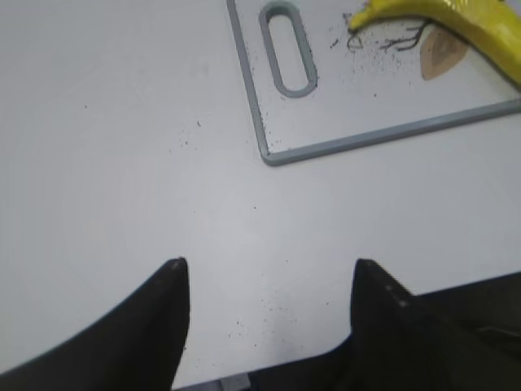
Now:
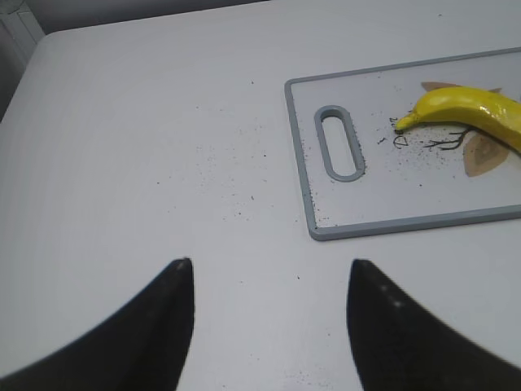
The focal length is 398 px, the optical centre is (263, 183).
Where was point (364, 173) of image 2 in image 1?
[316, 85]
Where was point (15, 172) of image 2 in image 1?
out of view
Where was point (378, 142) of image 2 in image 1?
[331, 46]
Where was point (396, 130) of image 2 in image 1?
[349, 30]
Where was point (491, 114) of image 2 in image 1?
[451, 5]
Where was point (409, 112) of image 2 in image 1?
[363, 5]
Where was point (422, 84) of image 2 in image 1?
out of view
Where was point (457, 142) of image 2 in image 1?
[415, 40]
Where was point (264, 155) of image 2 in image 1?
[206, 70]
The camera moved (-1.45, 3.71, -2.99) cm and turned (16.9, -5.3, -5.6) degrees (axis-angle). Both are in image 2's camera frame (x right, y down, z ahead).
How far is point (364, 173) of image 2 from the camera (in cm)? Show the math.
In image 1: (316, 85)
Lens distortion: small
With the camera's turn undone = (316, 85) rotated by (-16.9, 5.3, 5.6) degrees = (356, 211)
Parallax in y = 211 − 173 = 38 px
Pixels from centre = 211 − 183 = 28 px
Depth = (focal length × move down − pixels from centre × move ahead) ÷ parallax = (398 × 3.71 − 28 × (-2.99)) ÷ 38 = (1476.58 − (-83.72)) ÷ 38 = 1560.3 ÷ 38 = 41.1 cm
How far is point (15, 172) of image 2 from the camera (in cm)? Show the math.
In image 1: out of view, so can't triangulate
Estimated depth ≈ 46.9 cm
